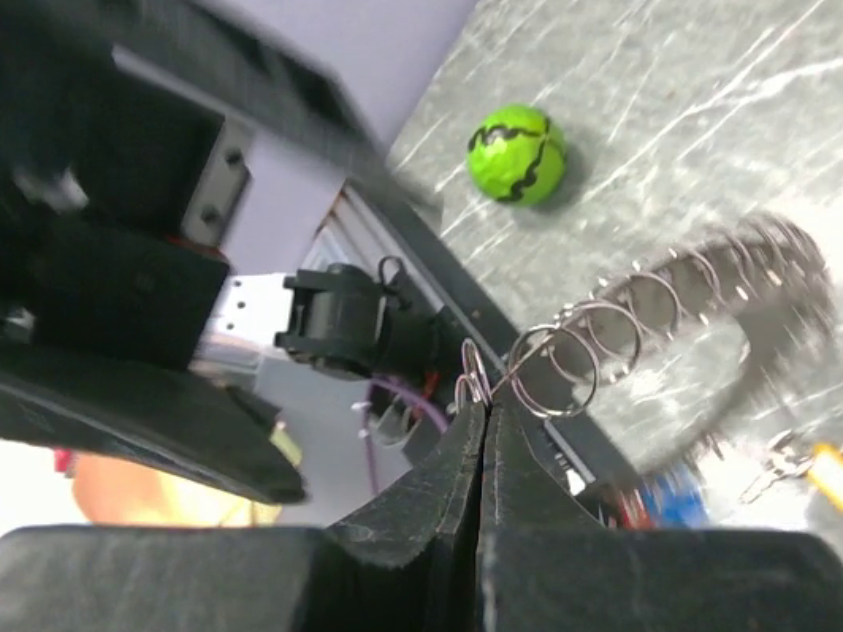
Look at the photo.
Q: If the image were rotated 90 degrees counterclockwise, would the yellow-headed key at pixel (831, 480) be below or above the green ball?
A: above
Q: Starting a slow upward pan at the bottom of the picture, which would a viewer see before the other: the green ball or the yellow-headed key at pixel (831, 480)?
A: the yellow-headed key
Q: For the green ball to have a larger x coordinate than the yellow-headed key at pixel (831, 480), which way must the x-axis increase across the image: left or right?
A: left
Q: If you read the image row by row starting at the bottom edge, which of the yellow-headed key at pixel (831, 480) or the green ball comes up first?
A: the yellow-headed key
